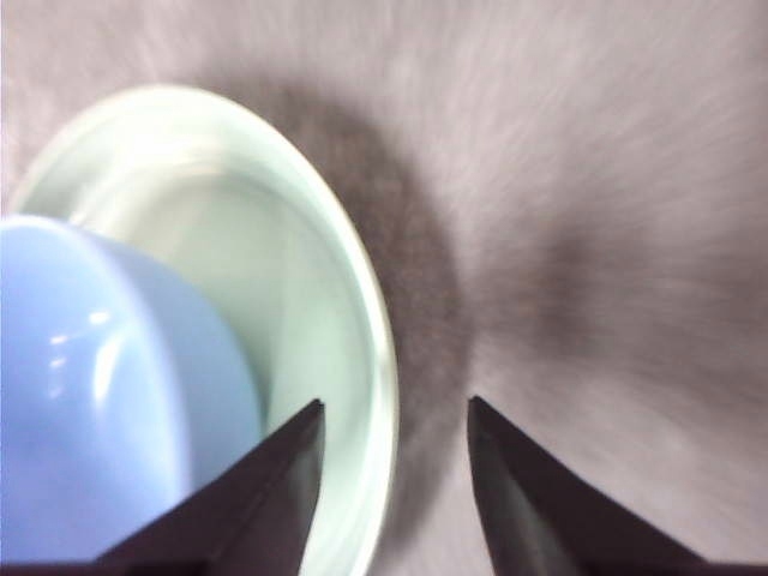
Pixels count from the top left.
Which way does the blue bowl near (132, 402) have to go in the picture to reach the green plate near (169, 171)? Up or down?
up
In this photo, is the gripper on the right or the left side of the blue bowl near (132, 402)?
right
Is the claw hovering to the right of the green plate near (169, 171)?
Yes.
